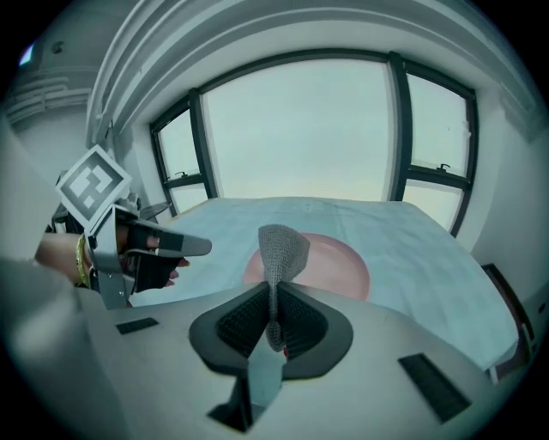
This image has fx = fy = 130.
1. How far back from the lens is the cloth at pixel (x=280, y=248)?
Maybe 11.3 centimeters.
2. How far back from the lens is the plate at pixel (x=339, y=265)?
Maybe 26.8 centimeters.
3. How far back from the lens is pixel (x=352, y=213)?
Maybe 49.1 centimeters.
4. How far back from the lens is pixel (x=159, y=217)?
Maybe 150.3 centimeters.
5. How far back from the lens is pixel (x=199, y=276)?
Maybe 28.8 centimeters.
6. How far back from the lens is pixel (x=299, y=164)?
Maybe 96.0 centimeters.
